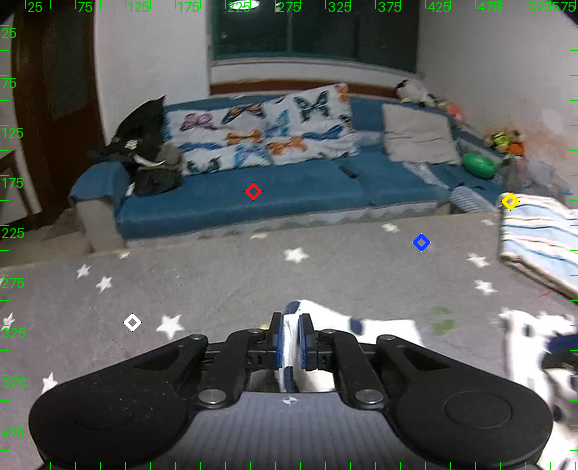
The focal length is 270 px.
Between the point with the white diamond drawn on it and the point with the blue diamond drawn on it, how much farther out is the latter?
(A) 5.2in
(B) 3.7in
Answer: (B) 3.7in
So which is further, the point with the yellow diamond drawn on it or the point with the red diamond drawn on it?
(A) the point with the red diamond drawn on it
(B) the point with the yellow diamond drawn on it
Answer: (A) the point with the red diamond drawn on it
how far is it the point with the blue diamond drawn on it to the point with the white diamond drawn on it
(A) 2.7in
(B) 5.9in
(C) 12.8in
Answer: (C) 12.8in
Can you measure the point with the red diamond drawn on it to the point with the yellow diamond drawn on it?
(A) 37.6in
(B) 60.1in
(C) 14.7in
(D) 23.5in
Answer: (A) 37.6in
